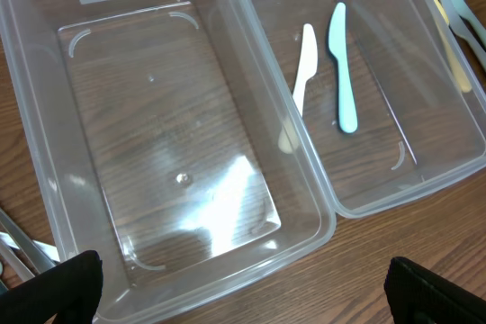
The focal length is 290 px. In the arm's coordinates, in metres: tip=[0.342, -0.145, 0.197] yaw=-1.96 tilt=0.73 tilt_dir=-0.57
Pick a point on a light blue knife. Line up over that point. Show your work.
Light blue knife: at (342, 73)
Where the gripper would land: (211, 249)
Offset right in the picture ≈ 0.151 m
Offset up in the picture ≈ 0.209 m
Picture right, in the arm's axes = (cos(yaw), sin(yaw)) = (cos(-1.96), sin(-1.96)) = (-0.379, -0.925)
Picture up, in the arm's axes = (-sin(yaw), cos(yaw)) = (0.925, -0.379)
Move = offset right × picture right + offset up × picture up = 0.151 × (-0.379, -0.925) + 0.209 × (0.925, -0.379) = (0.136, -0.219) m
New position = tip + move = (0.342, -0.145) + (0.136, -0.219) = (0.478, -0.364) m
Length of the move = √(0.136² + (-0.219)²) = 0.258 m
Lined up before moving (within 0.02 m)? 0.258 ≥ 0.02, so no
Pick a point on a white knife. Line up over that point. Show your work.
White knife: at (301, 73)
Where the gripper would land: (211, 249)
Offset right in the picture ≈ 0.099 m
Offset up in the picture ≈ 0.203 m
Picture right, in the arm's axes = (cos(yaw), sin(yaw)) = (cos(-1.96), sin(-1.96)) = (-0.379, -0.925)
Picture up, in the arm's axes = (-sin(yaw), cos(yaw)) = (0.925, -0.379)
Move = offset right × picture right + offset up × picture up = 0.099 × (-0.379, -0.925) + 0.203 × (0.925, -0.379) = (0.150, -0.169) m
New position = tip + move = (0.342, -0.145) + (0.150, -0.169) = (0.492, -0.314) m
Length of the move = √(0.150² + (-0.169)²) = 0.226 m
Lined up before moving (within 0.02 m)? 0.226 ≥ 0.02, so no
